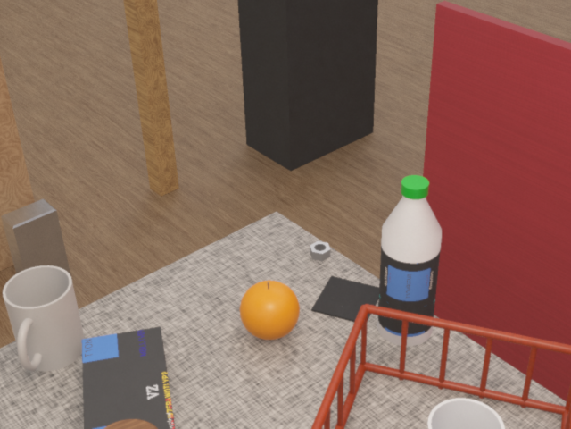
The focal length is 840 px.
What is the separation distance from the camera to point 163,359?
0.959m

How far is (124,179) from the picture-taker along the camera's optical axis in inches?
104.06

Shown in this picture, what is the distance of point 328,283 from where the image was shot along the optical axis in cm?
111.5

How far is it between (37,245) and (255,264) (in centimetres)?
110.7

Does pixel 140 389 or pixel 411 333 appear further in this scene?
pixel 411 333

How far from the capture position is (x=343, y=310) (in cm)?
107.1

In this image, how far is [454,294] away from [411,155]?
1.202 metres

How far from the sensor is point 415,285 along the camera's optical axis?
96.5 cm

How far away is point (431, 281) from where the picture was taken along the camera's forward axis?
0.972m

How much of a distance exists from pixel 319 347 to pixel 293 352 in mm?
33

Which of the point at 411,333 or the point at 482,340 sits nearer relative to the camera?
the point at 411,333

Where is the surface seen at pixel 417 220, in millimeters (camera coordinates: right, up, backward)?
(147, -6, -930)

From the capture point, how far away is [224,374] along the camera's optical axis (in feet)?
3.238

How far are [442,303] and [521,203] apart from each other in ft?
1.066

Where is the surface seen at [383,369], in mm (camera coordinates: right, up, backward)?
(113, -180, -973)

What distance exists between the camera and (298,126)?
8.474 feet
